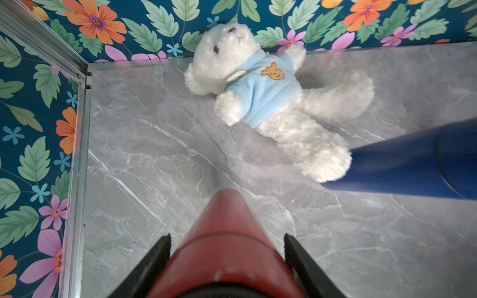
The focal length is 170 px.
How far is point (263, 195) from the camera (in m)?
0.318
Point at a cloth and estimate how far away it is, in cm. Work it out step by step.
Pixel: (267, 85)
Opposite edges: (244, 62), (281, 106)
Size in the image = √((281 − 244)² + (106 − 62)²) = 57 px
Actual size ≈ 8.6 cm
Distance from the camera = focal length × actual size ÷ size in the image = 170 × 8.6 ÷ 57 = 25.6 cm
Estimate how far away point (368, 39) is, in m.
0.378
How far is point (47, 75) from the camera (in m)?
0.329
